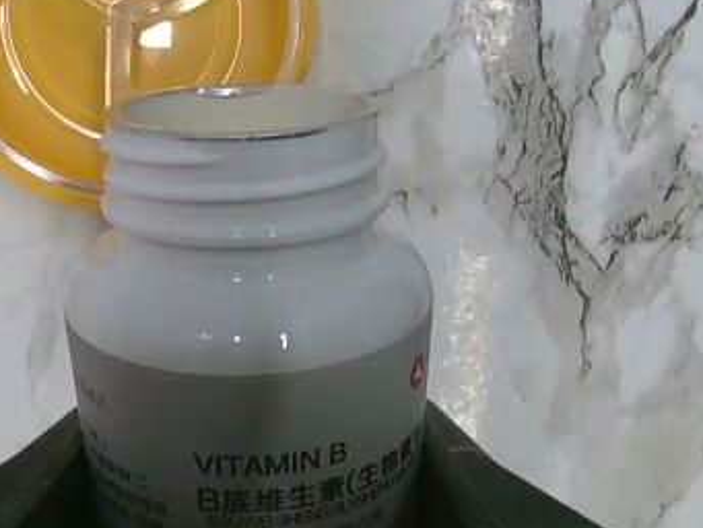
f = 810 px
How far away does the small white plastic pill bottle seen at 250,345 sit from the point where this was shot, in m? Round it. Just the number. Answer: 0.09
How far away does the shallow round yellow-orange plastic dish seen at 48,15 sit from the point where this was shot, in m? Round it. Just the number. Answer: 0.16
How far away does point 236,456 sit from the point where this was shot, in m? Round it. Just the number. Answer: 0.09
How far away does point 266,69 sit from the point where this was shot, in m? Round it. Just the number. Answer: 0.16
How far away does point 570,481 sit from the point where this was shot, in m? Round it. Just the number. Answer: 0.19
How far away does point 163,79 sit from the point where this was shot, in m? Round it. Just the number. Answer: 0.16
